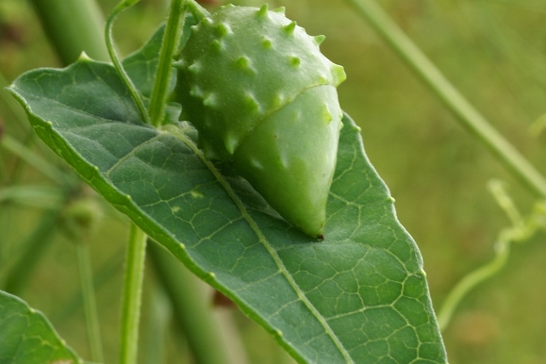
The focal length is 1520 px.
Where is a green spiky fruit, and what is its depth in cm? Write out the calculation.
Pixel: (265, 107)
Opposite edges: (216, 10), (322, 233)
Size in the image = √((322 - 216)² + (233 - 10)²) = 247 px
Physical size ≈ 1.9 cm
Distance from the camera = focal length × physical size / size in the image = 1520 × 1.9 / 247 = 11.7 cm
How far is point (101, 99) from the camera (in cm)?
12.6
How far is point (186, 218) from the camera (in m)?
0.119
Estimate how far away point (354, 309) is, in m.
0.118
